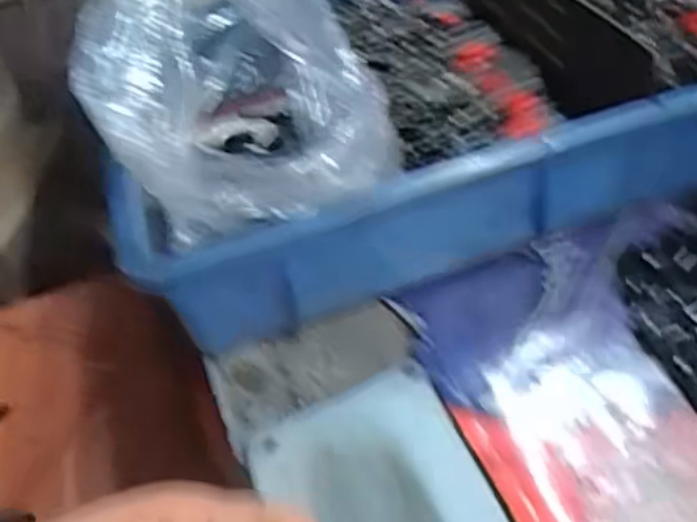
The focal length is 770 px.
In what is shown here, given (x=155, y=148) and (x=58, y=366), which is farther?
(x=58, y=366)

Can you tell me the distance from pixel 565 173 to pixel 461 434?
14.9 cm

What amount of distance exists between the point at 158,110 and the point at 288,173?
112 millimetres

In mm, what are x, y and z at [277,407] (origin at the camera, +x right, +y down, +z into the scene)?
(-35, 74, 402)

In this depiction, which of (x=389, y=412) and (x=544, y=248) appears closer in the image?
(x=389, y=412)

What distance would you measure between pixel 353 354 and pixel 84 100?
0.622ft

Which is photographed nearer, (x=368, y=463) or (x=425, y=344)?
(x=368, y=463)

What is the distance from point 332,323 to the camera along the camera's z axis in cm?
43.9

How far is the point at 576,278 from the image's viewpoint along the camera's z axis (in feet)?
1.40

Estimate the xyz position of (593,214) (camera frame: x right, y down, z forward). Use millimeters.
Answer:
(146, -28, 442)

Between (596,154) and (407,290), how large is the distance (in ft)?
0.43

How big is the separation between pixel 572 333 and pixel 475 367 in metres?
0.06

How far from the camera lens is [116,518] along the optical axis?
0.792 ft

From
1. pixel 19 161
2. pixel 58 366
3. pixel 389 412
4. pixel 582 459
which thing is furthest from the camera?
pixel 19 161

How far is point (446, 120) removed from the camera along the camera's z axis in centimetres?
47.2

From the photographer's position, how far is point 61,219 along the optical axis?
142.0 centimetres

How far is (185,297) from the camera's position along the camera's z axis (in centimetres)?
40.8

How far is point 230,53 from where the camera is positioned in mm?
568

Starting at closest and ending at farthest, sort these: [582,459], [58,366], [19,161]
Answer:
[582,459], [58,366], [19,161]

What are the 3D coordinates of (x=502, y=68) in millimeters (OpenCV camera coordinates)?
(105, -132, 514)

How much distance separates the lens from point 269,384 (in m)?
0.41

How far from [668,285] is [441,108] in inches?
6.99

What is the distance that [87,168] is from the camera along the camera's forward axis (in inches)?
53.37
